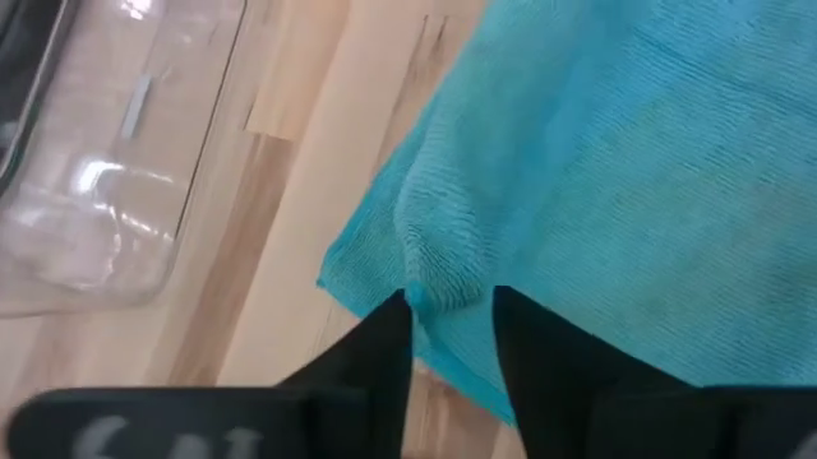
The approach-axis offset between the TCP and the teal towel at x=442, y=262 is 2.8 centimeters.
